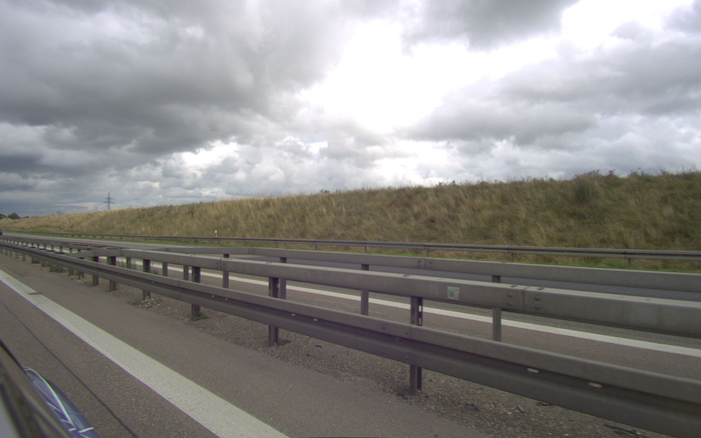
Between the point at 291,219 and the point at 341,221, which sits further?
the point at 291,219

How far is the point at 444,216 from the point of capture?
28866 mm

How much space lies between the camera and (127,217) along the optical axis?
3073 inches

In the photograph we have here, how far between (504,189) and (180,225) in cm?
4640

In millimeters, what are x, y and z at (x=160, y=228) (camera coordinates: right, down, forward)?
(-29710, 1631, 58563)

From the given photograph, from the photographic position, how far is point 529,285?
2.53m

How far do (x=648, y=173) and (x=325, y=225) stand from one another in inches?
996

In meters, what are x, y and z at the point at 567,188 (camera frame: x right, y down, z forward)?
(16.01, -2.07, 26.26)

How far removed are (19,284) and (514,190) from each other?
1134 inches

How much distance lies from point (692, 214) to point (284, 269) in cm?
2223

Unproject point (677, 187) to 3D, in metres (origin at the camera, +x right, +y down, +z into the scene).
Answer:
(20.15, -1.80, 22.10)

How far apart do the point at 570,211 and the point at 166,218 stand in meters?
60.8

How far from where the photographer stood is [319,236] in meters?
33.9

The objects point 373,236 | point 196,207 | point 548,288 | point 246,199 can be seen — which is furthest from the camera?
point 196,207

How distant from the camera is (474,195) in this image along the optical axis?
30.0 m

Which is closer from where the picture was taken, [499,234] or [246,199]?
[499,234]

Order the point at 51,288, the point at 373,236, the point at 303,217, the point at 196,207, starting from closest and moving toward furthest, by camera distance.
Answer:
the point at 51,288 → the point at 373,236 → the point at 303,217 → the point at 196,207

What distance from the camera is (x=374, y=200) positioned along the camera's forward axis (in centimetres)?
3564

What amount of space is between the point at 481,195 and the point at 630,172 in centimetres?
994

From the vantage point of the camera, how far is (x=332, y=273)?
11771 mm

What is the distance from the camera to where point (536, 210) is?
25.3 meters

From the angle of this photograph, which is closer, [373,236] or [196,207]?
[373,236]

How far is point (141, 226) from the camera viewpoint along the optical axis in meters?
64.3
